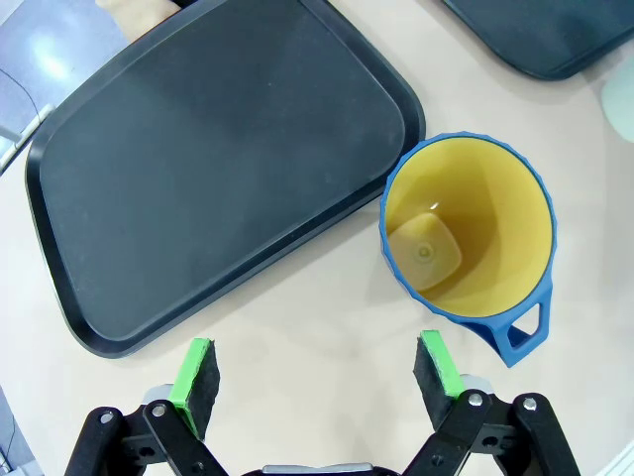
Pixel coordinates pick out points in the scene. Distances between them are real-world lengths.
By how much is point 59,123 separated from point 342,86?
28.8 cm

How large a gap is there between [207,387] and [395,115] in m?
0.23

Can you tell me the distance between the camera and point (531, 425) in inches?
2.95

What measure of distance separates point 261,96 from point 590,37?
1.145 ft

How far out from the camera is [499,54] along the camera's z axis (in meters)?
0.25

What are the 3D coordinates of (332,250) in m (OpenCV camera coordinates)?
(0.011, 0.005, 0.253)

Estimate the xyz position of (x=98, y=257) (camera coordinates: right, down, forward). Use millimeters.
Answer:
(-186, 12, 268)

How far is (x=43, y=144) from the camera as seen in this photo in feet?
0.95

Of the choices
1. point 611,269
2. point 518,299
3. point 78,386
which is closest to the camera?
point 518,299

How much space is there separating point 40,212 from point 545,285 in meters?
0.40

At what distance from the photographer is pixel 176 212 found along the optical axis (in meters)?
0.27

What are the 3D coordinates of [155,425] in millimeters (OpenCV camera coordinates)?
(-44, 49, 82)

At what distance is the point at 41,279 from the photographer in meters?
0.28

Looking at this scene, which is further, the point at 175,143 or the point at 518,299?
the point at 175,143

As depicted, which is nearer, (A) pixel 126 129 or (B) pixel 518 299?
(B) pixel 518 299

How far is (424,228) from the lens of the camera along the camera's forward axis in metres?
0.24

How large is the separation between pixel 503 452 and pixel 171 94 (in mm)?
330

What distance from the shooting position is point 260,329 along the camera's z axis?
0.25m

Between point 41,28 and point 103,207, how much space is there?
2.23 meters

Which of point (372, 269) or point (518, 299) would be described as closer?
point (518, 299)

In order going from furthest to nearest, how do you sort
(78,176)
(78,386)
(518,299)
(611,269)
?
(78,176) > (78,386) > (611,269) > (518,299)

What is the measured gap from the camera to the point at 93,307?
26.4 cm

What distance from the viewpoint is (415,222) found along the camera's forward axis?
0.801 feet
